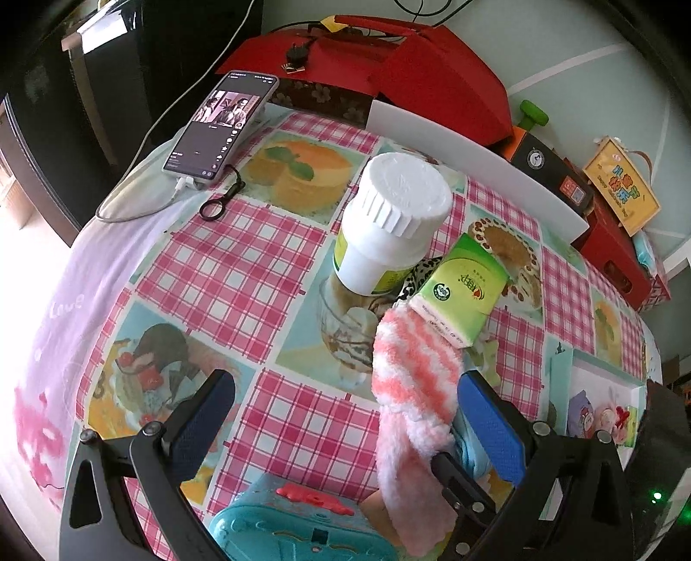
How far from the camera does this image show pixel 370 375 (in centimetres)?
18.0

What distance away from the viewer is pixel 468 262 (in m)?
0.155

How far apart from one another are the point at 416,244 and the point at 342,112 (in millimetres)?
443

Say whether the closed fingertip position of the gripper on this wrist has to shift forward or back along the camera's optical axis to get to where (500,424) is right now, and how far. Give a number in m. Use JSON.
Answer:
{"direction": "back", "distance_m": 0.060}

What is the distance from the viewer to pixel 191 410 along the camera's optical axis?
73 mm

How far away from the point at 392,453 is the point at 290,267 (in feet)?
0.496

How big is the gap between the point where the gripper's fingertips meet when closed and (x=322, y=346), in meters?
0.055

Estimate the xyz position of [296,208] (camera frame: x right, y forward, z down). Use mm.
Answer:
(-43, 226, -79)

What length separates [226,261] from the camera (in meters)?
0.193

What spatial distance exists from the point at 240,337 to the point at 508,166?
15.44 inches

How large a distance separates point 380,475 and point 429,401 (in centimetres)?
5.3

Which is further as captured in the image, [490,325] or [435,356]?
[490,325]

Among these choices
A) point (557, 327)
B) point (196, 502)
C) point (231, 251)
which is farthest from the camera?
point (557, 327)

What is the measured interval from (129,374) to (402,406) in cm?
18.5

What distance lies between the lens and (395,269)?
0.156m

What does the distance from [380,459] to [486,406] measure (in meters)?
0.078

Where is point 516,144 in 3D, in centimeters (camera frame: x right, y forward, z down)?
(24.0, 26.5, -21.2)

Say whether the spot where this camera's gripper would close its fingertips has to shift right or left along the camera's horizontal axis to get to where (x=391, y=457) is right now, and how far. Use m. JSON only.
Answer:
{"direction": "right", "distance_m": 0.027}

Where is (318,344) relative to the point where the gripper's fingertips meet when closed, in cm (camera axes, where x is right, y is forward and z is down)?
(-1.8, 5.3, -0.2)

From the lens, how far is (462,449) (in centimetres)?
12.6

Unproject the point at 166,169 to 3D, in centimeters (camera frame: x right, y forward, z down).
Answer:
(-18.8, 21.1, -13.5)

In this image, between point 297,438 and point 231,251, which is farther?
point 231,251

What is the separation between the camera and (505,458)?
0.063 meters

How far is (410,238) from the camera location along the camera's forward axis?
0.132m

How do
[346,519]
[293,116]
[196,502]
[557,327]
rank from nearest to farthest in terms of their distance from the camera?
[346,519], [196,502], [557,327], [293,116]

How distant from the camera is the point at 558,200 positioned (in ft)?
0.945

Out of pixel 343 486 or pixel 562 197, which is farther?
pixel 562 197
